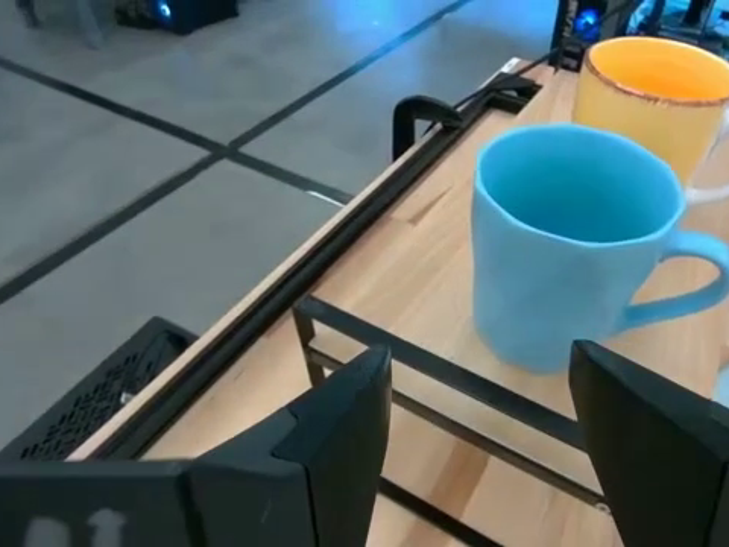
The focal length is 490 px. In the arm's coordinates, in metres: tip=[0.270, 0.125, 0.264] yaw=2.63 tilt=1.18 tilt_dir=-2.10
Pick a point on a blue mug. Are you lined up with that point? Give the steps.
Blue mug: at (577, 198)
Spot straight below the gripper: below the picture
Offset right in the picture: about 0.064 m
Offset up in the picture: about 0.139 m
Picture right, in the arm's axes = (cos(yaw), sin(yaw)) = (cos(2.63), sin(2.63)) = (-0.872, 0.490)
Picture up, in the arm's axes = (-sin(yaw), cos(yaw)) = (-0.490, -0.872)
Move = offset right * picture right + offset up * picture up = 0.064 * (-0.872, 0.490) + 0.139 * (-0.490, -0.872) = (-0.124, -0.090) m
Goal = tip + move = (0.270, 0.125) + (-0.124, -0.090) = (0.146, 0.035) m
Length of the move = sqrt((-0.124)^2 + (-0.090)^2) = 0.153 m
Lined up (within 0.02 m)? 0.153 >= 0.02, so no
